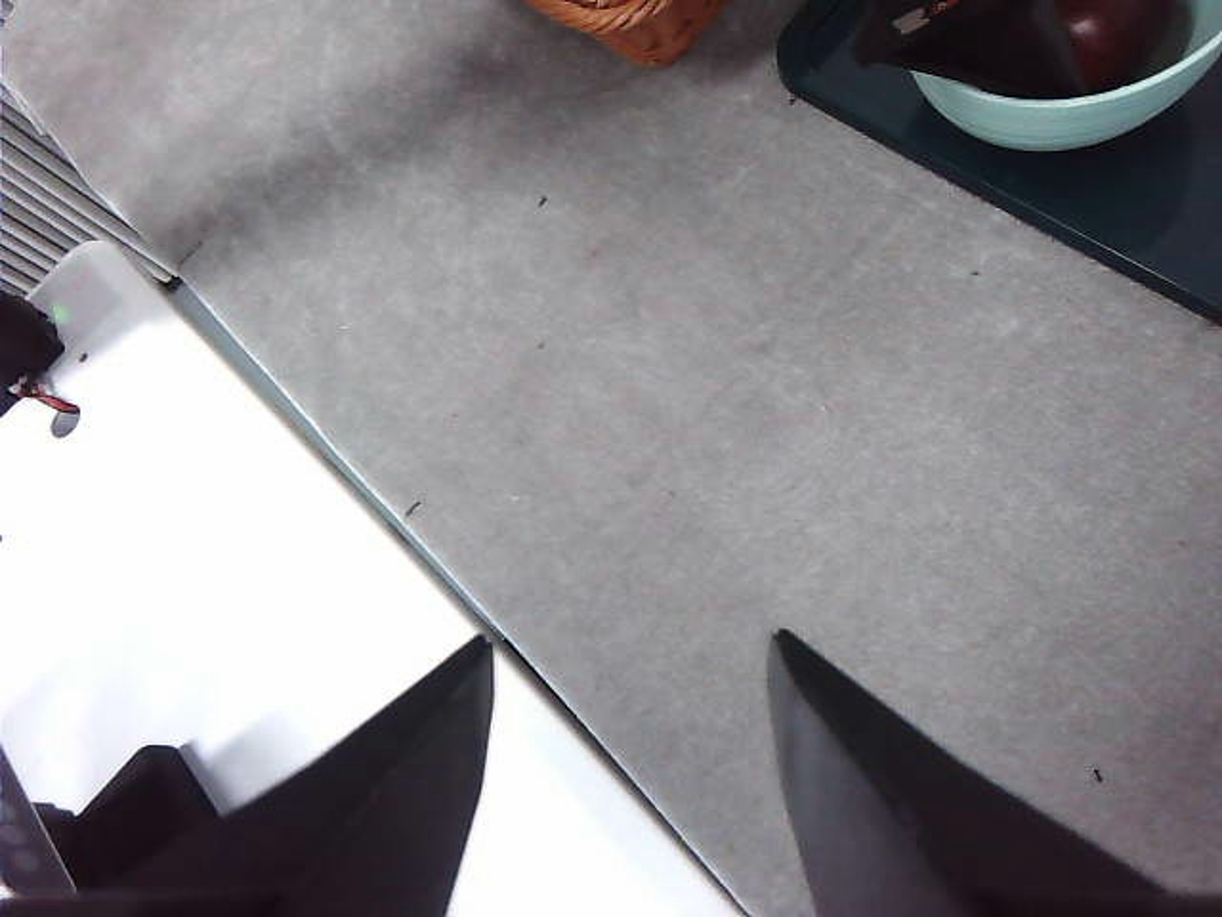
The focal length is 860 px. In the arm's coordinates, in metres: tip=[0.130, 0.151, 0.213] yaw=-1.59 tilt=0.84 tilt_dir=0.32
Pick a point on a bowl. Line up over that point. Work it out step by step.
Bowl: pixel (1070, 106)
Spot straight below the gripper: (826, 763)
Offset right in the picture ≈ 0.103 m
Offset up in the picture ≈ 0.198 m
Picture right, in the arm's axes = (cos(yaw), sin(yaw)) = (cos(-1.59), sin(-1.59)) = (-0.019, -1.000)
Picture up, in the arm's axes = (-sin(yaw), cos(yaw)) = (1.000, -0.019)
Move = offset right * picture right + offset up * picture up = 0.103 * (-0.019, -1.000) + 0.198 * (1.000, -0.019) = (0.196, -0.107) m
New position = tip + move = (0.130, 0.151) + (0.196, -0.107) = (0.326, 0.044) m
Length of the move = sqrt(0.196^2 + (-0.107)^2) = 0.223 m
Lined up before the move (within 0.02 m)? 0.223 >= 0.02, so no
